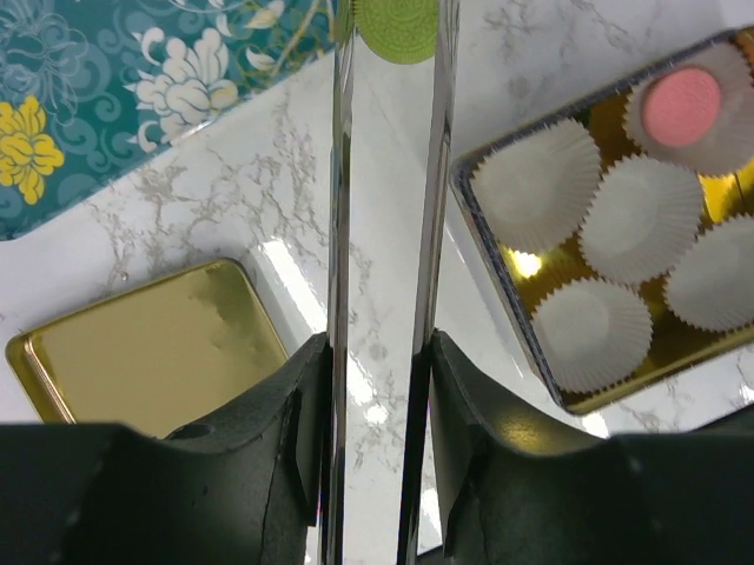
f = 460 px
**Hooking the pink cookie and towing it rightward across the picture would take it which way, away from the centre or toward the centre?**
away from the centre

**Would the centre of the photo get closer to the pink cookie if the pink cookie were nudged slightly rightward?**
no

